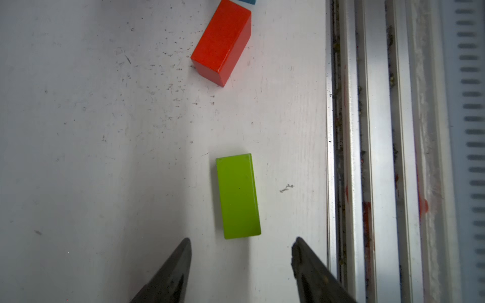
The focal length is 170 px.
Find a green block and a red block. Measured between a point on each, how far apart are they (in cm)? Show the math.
Green block: pixel (235, 167), depth: about 13.9 cm
Red block: pixel (223, 42), depth: about 14.8 cm
Difference across the image: about 10.1 cm
Depth difference = 14.8 - 13.9 = 0.9 cm
Total distance = sqrt(difference across the image^2 + depth difference^2) = sqrt(10.1^2 + 0.9^2) = 10.1 cm
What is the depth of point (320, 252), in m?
0.158
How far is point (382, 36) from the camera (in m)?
0.169
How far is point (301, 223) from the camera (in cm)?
16.0
